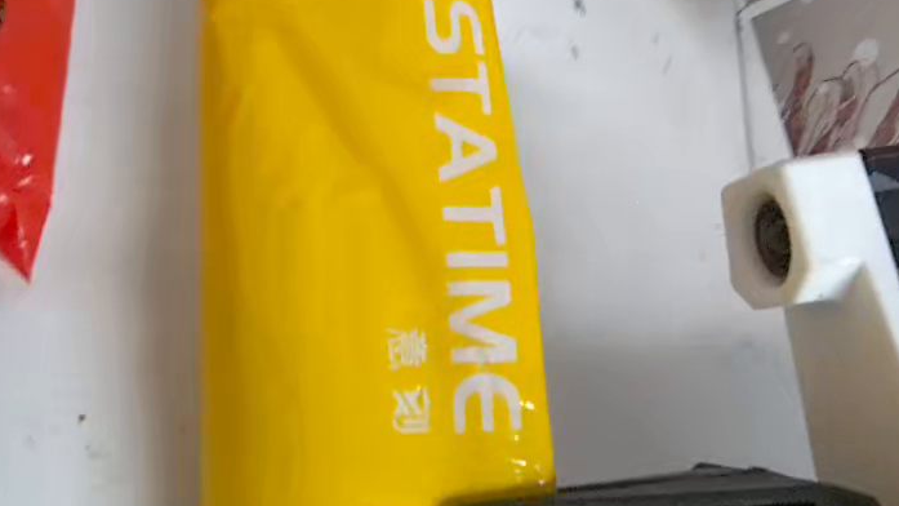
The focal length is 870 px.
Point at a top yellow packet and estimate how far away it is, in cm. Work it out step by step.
Pixel: (368, 234)
Edge pixels: (202, 178), (520, 171)
Span in the image = sqrt((520 - 202)**2 + (178 - 171)**2) = 318 px
True span ~ 7.6 cm
Distance from the camera = focal length * true span / span in the image = 870 * 7.6 / 318 = 20.8 cm
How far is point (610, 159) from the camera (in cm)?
44.5
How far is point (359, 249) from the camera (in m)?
0.20
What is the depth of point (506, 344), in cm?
20.2
